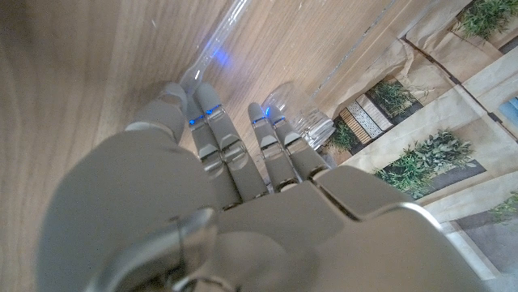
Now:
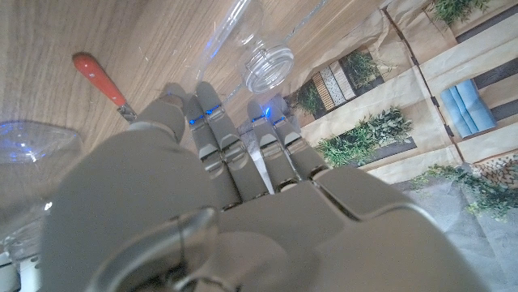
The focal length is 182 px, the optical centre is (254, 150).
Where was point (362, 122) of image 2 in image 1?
[407, 151]
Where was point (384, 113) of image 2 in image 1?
[432, 138]
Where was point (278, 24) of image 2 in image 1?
[307, 88]
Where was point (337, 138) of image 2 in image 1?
[382, 171]
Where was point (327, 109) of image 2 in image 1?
[363, 142]
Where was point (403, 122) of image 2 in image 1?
[459, 144]
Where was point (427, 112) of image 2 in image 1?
[488, 130]
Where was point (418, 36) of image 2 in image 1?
[450, 55]
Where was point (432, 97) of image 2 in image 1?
[490, 114]
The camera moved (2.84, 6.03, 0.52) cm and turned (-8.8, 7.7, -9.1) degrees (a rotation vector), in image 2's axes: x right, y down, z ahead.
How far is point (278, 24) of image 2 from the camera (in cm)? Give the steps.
In image 1: (307, 88)
Lens distortion: small, but non-square pixels can throw off triangulation
Depth ~ 31.6 cm
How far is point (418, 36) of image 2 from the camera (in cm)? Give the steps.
In image 1: (450, 55)
Lens distortion: small, but non-square pixels can throw off triangulation
Depth ~ 45.5 cm
